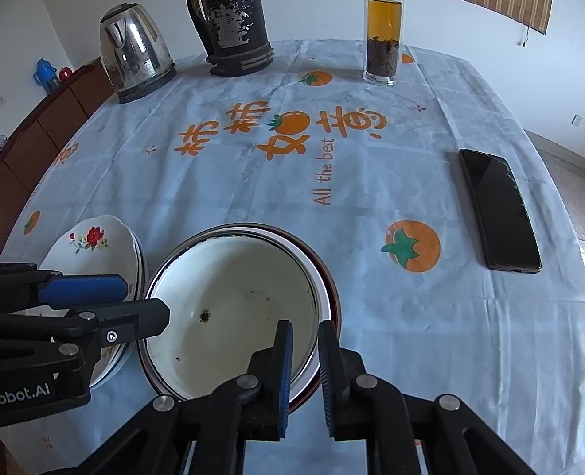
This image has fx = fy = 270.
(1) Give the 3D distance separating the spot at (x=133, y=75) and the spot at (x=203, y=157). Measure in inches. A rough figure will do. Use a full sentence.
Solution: The distance from the spot at (x=133, y=75) to the spot at (x=203, y=157) is 16 inches.
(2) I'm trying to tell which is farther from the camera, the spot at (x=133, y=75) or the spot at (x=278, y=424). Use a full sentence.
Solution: From the camera's viewpoint, the farther of the spot at (x=133, y=75) and the spot at (x=278, y=424) is the spot at (x=133, y=75).
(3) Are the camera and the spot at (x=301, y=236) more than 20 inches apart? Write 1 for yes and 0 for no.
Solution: 0
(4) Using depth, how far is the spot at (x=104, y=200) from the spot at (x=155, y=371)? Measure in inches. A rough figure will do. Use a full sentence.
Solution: The Euclidean distance from the spot at (x=104, y=200) to the spot at (x=155, y=371) measures 11 inches.
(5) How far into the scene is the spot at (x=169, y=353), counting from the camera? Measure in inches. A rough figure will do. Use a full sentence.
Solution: The spot at (x=169, y=353) has a depth from the camera of 6 inches.
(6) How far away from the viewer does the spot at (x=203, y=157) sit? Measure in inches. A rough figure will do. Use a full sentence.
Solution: Looking through the camera, the spot at (x=203, y=157) is about 13 inches away.
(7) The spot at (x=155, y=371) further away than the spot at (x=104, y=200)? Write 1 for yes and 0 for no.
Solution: 0
